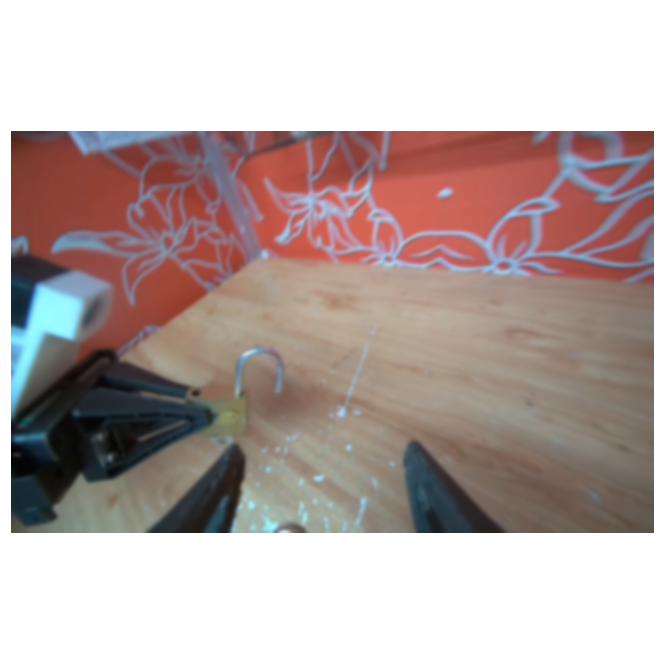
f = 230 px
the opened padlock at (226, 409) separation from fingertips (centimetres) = 12.8
